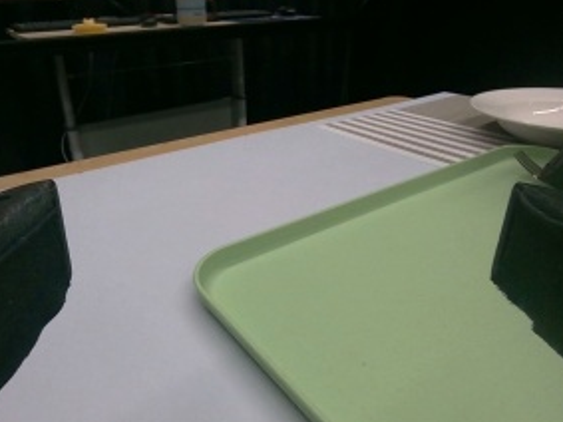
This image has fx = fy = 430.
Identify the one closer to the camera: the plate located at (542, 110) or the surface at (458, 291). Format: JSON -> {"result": "surface at (458, 291)"}
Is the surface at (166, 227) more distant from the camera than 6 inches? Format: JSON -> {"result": true}
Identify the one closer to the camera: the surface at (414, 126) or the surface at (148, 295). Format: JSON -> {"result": "surface at (148, 295)"}
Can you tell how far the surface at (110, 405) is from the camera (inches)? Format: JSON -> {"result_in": 7.3}
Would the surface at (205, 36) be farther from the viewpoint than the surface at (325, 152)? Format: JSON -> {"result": true}
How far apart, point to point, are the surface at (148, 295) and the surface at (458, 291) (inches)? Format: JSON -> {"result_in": 7.2}
